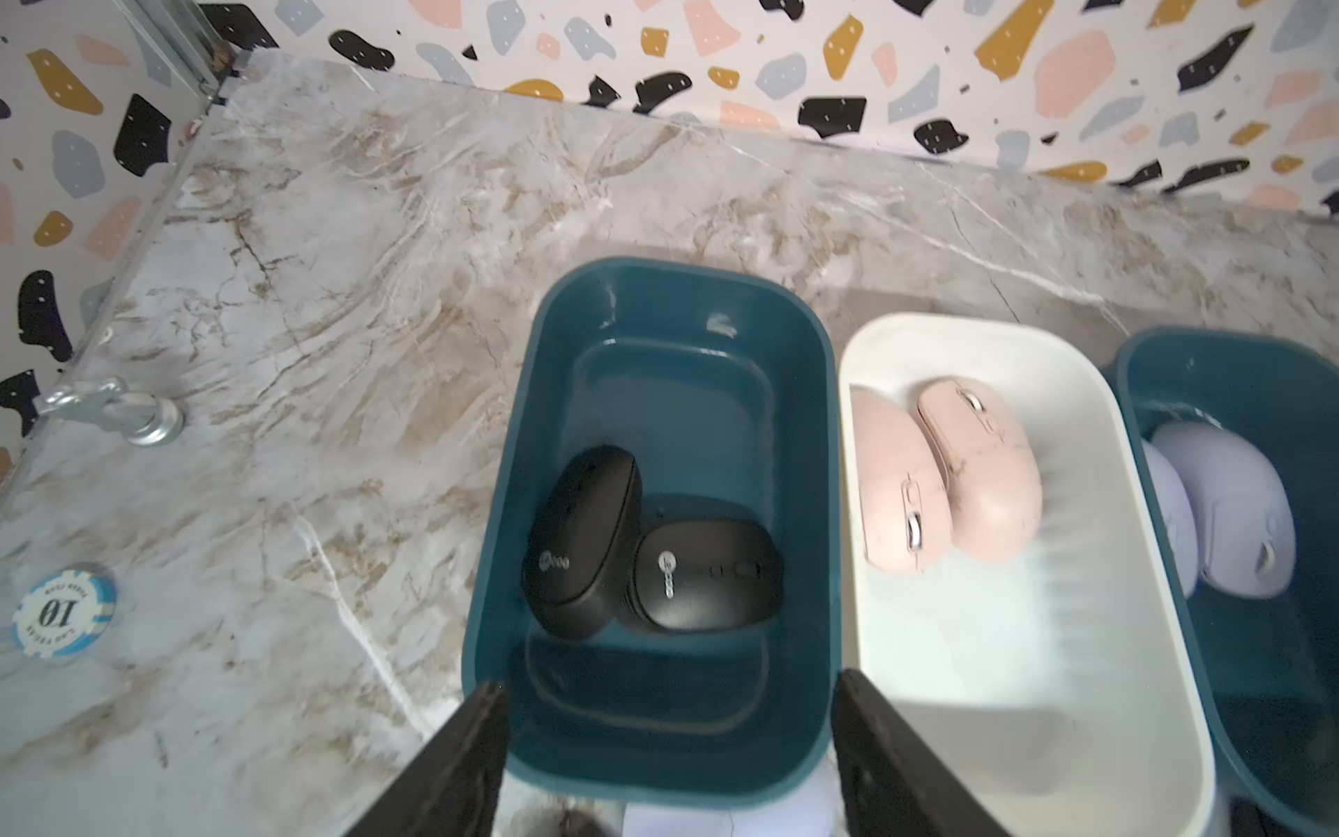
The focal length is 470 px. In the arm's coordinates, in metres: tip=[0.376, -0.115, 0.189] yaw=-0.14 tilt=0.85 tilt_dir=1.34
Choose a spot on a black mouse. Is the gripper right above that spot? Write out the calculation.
Black mouse: pixel (704, 582)
Spot straight below the gripper: (630, 658)
Gap right in the picture ≈ 0.038 m
Gap up in the picture ≈ 0.035 m
Picture right, in the arm's axes = (cos(yaw), sin(yaw)) = (cos(-0.14), sin(-0.14)) = (0.990, -0.140)
Picture up, in the arm's axes = (-sin(yaw), cos(yaw)) = (0.140, 0.990)
Move = gap right * picture right + gap up * picture up = 0.038 * (0.990, -0.140) + 0.035 * (0.140, 0.990) = (0.043, 0.029) m
New position = tip + move = (0.376, -0.115) + (0.043, 0.029) = (0.419, -0.086) m
Length of the move = sqrt(0.043^2 + 0.029^2) = 0.052 m
Lined up (within 0.02 m)? 0.052 >= 0.02, so no
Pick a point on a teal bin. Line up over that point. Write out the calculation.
Teal bin: pixel (681, 364)
Spot straight below the gripper: (630, 658)
Gap right in the picture ≈ 0.030 m
Gap up in the picture ≈ 0.167 m
Picture right, in the arm's axes = (cos(yaw), sin(yaw)) = (cos(-0.14), sin(-0.14)) = (0.990, -0.140)
Picture up, in the arm's axes = (-sin(yaw), cos(yaw)) = (0.140, 0.990)
Move = gap right * picture right + gap up * picture up = 0.030 * (0.990, -0.140) + 0.167 * (0.140, 0.990) = (0.053, 0.161) m
New position = tip + move = (0.376, -0.115) + (0.053, 0.161) = (0.429, 0.046) m
Length of the move = sqrt(0.053^2 + 0.161^2) = 0.169 m
Lined up before the move (within 0.02 m)? 0.169 >= 0.02, so no
